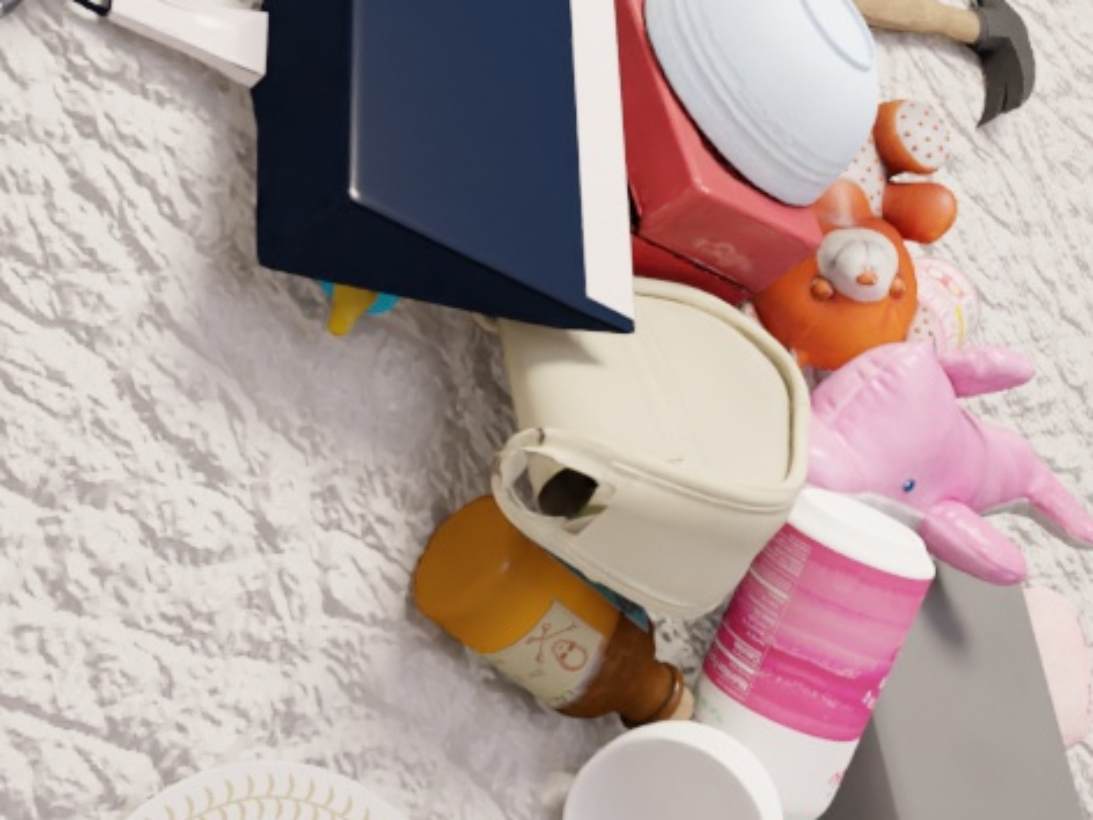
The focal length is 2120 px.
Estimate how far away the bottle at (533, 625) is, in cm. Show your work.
Edge pixels: (447, 517), (683, 718)
True span: about 15.0 cm
Span in pixels = sqrt((683 - 447)^2 + (718 - 517)^2) = 310 px
Depth = focal length * true span / span in pixels = 2120 * 15.0 / 310 = 102.6 cm
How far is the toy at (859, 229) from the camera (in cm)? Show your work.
Edge pixels: (883, 102), (882, 346)
True span: about 14.5 cm
Span in pixels = sqrt((883 - 882)^2 + (346 - 102)^2) = 244 px
Depth = focal length * true span / span in pixels = 2120 * 14.5 / 244 = 126.0 cm
